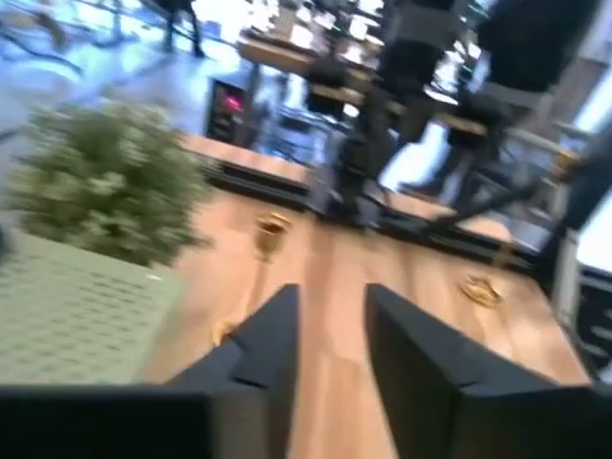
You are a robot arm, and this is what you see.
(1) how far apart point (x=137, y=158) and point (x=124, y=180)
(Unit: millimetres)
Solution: I'd say 22 mm.
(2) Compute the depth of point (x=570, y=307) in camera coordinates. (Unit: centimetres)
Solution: About 68.4 cm.
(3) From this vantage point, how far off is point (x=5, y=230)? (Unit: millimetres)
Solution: The depth is 323 mm.
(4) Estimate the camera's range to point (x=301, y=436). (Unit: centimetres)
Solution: The camera is 39.9 cm from point (x=301, y=436).
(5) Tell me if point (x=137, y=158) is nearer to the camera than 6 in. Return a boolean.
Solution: false
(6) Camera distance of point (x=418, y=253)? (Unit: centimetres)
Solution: I'd estimate 75.5 cm.
